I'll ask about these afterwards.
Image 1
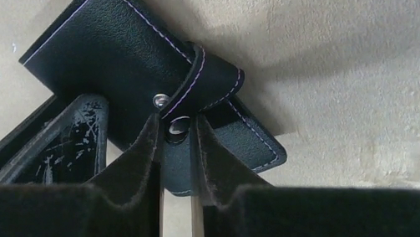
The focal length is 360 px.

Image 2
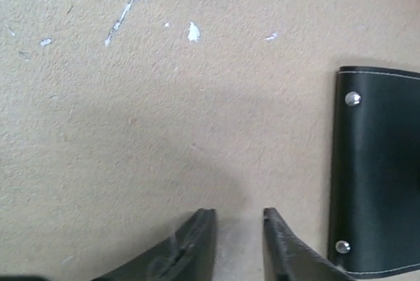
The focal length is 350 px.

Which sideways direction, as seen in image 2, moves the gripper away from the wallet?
left
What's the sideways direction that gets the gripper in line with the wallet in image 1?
left
